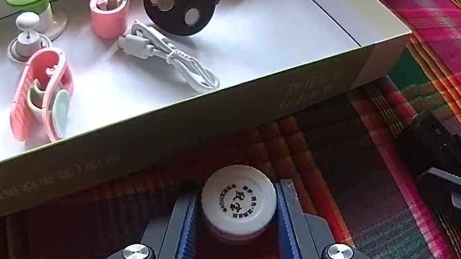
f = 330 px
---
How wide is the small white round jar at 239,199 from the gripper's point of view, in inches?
1.0 in
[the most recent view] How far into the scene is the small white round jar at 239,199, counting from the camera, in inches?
4.4 in
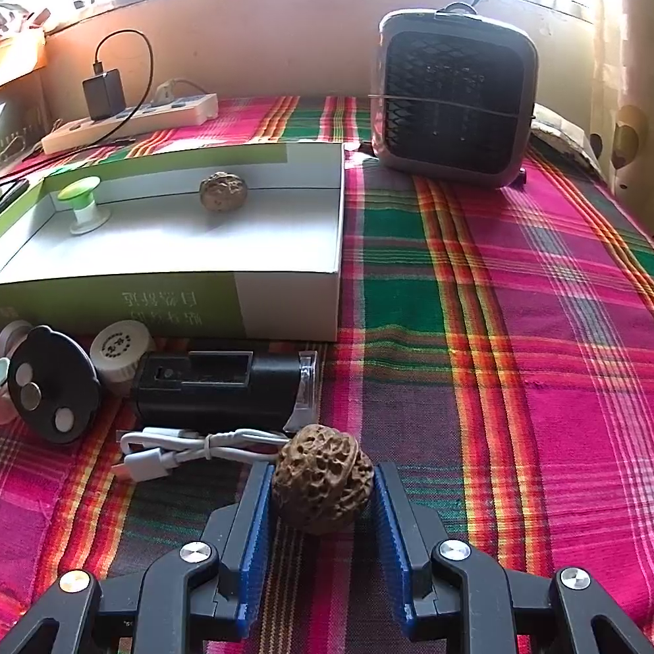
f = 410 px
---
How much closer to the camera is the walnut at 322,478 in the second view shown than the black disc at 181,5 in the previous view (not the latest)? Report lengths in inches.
2.8 in
